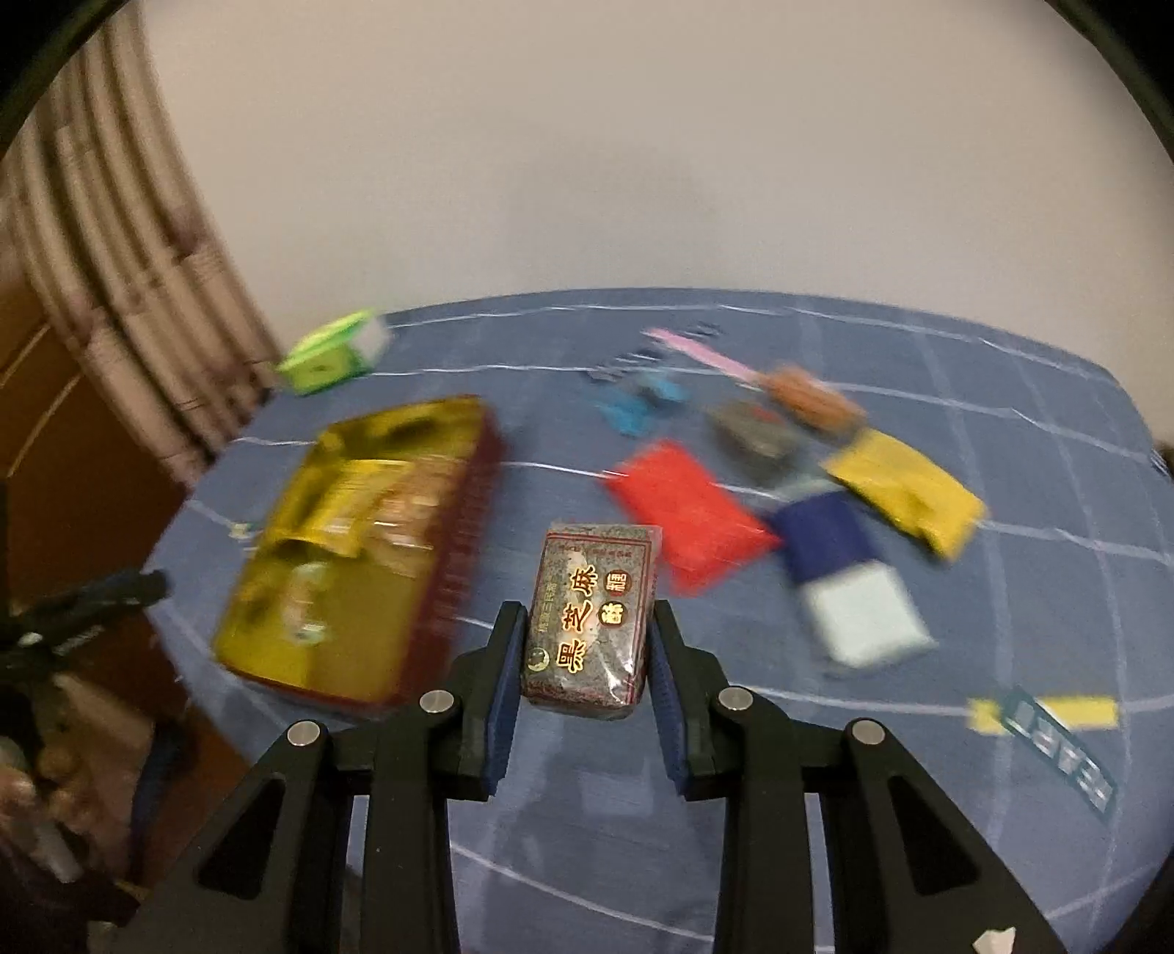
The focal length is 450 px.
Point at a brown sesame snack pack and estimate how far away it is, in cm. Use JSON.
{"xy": [593, 610], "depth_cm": 11.0}
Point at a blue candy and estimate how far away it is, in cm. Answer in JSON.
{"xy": [635, 408], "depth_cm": 34.1}
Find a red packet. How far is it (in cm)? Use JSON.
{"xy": [687, 511], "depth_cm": 25.8}
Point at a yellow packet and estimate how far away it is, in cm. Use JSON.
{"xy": [907, 489], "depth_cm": 21.9}
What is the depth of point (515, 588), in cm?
26.8
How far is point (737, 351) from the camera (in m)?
0.375
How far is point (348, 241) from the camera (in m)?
0.575
